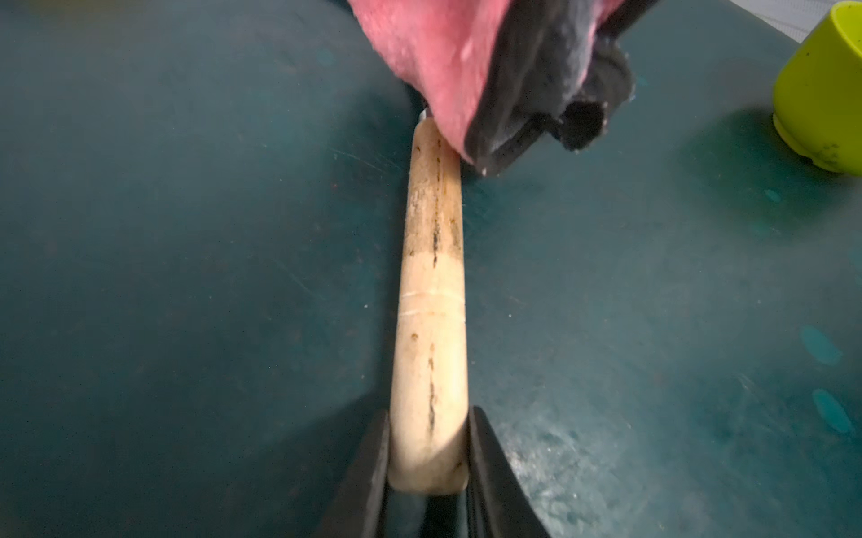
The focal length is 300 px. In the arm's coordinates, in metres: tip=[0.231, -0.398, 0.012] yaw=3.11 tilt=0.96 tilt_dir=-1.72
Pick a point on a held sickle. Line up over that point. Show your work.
Held sickle: at (432, 327)
Going straight down, the gripper lands at: (427, 432)
Offset right in the picture ≈ -0.003 m
Offset up in the picture ≈ 0.026 m
Picture right, in the arm's axes = (cos(yaw), sin(yaw)) = (cos(3.11), sin(3.11)) = (-1.000, 0.032)
Picture up, in the arm's axes = (-sin(yaw), cos(yaw)) = (-0.032, -1.000)
Move = offset right · picture right + offset up · picture up = -0.003 · (-1.000, 0.032) + 0.026 · (-0.032, -1.000) = (0.002, -0.026) m
New position = tip + move = (0.231, -0.398) + (0.002, -0.026) = (0.233, -0.424) m
Length of the move = √(0.002² + (-0.026)²) = 0.026 m
Lined up before moving (within 0.02 m)? 0.026 ≥ 0.02, so no
